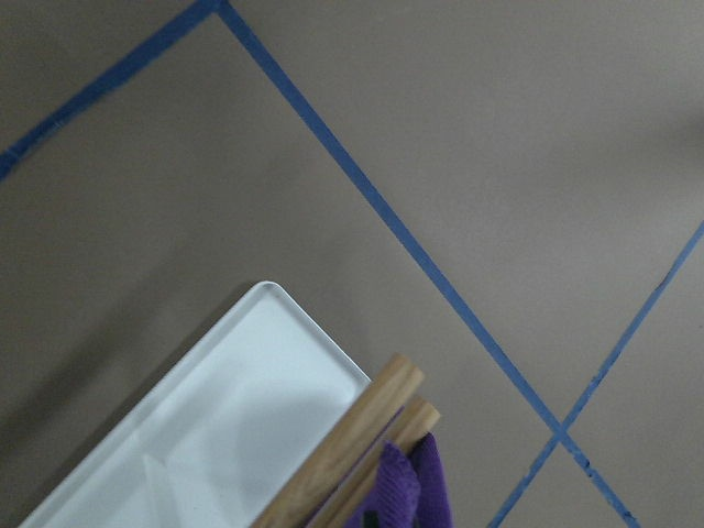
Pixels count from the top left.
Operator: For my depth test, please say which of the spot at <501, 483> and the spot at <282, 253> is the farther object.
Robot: The spot at <501, 483>.
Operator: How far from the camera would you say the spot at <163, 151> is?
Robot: 0.285 meters.
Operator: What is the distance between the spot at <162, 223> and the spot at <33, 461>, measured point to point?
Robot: 0.142 meters.
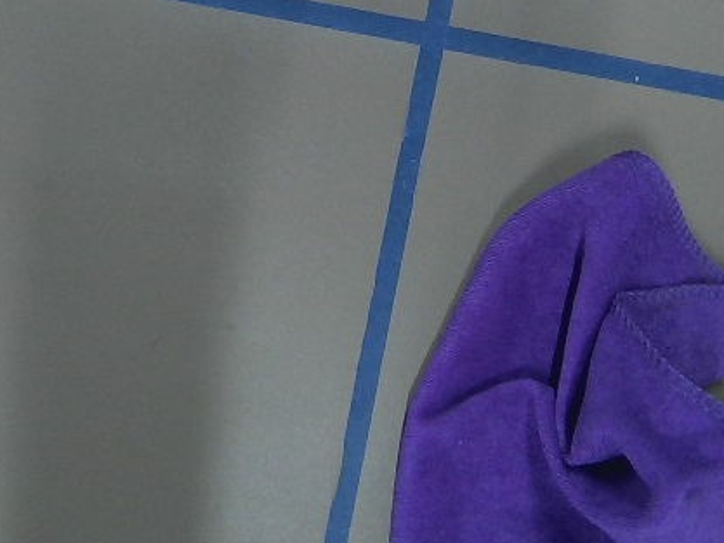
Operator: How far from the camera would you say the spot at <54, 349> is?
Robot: 0.341 meters.
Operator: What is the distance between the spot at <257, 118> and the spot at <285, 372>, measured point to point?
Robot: 0.109 meters.
